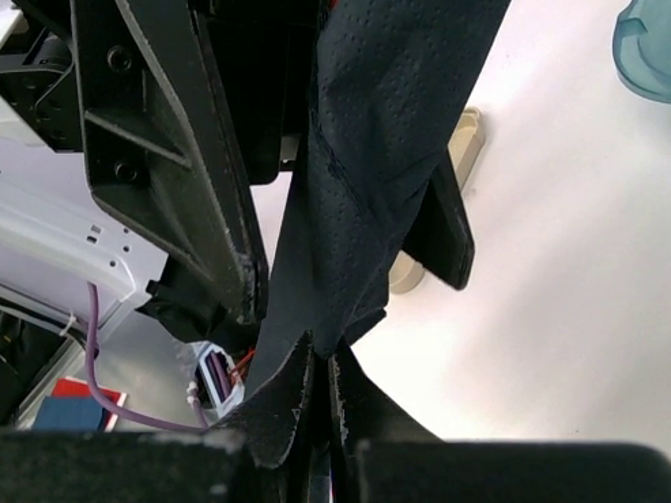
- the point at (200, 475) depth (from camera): 3.2 centimetres.
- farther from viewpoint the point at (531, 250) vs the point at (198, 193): The point at (531, 250).
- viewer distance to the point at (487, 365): 40.7 centimetres.
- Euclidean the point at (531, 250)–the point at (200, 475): 43.5 centimetres.
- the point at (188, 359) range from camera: 65.5 centimetres.
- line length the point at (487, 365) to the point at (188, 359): 39.3 centimetres.
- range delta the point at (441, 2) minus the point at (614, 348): -24.9 centimetres.
